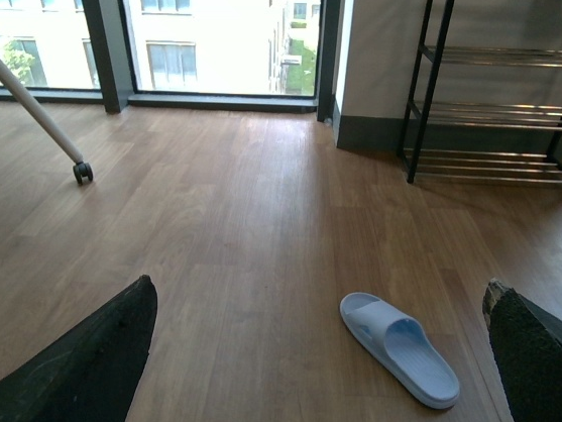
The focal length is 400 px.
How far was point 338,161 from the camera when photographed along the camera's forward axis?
128.4 cm

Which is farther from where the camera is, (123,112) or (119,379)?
(123,112)

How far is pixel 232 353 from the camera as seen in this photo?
673 mm

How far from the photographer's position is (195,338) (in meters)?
0.696

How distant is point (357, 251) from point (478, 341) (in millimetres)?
296

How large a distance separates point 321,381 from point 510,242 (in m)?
0.582

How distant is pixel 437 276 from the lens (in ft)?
2.708

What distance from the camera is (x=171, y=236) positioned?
934 mm

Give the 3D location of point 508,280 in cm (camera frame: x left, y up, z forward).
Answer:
(-46.3, -14.1, 81.8)

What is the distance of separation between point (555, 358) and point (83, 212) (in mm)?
1104

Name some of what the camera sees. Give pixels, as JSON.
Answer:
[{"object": "wheeled chair leg", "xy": [33, 99]}, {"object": "window", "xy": [211, 18]}]

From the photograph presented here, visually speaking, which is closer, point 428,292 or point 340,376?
point 340,376

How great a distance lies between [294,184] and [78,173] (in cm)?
62.8

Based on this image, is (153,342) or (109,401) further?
(153,342)

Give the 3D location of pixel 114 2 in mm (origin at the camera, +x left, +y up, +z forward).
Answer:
(677, 848, 1609)

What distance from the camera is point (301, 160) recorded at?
50.82 inches

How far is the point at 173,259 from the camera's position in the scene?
865 mm

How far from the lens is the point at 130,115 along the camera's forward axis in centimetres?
166.2
